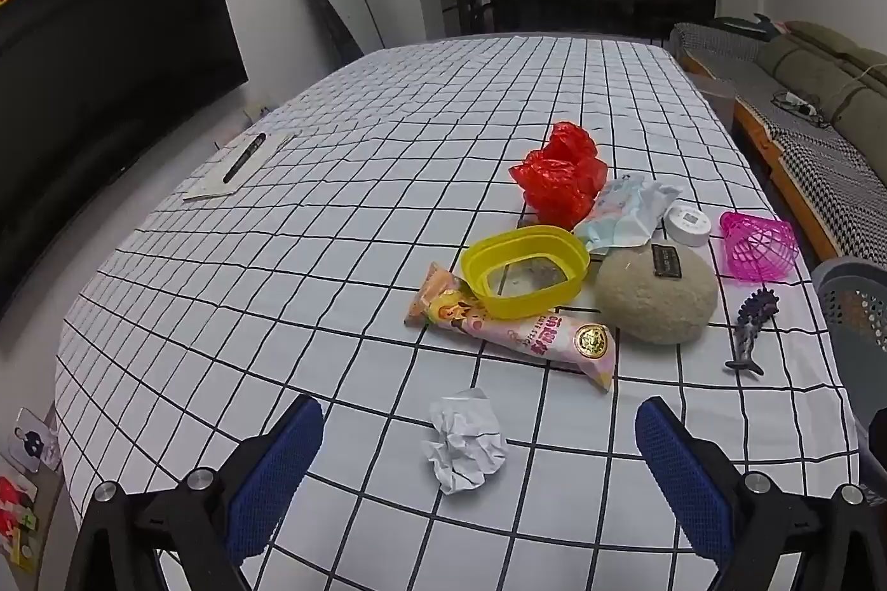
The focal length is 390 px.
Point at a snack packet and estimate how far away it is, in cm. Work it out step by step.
Position in the image: (442, 301)
Endpoints: (418, 292), (615, 358)
Span in the image = √((615 − 418)² + (358 − 292)²) = 208 px
Real span ≈ 12.2 cm
Distance from the camera = focal length × real span ÷ span in the image = 390 × 12.2 ÷ 208 = 22.9 cm
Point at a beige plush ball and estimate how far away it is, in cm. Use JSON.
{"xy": [657, 309], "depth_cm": 19.6}
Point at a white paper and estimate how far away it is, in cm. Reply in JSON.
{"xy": [467, 450], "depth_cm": 16.1}
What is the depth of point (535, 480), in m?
0.17
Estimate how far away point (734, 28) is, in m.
1.89
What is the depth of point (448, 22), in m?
2.49
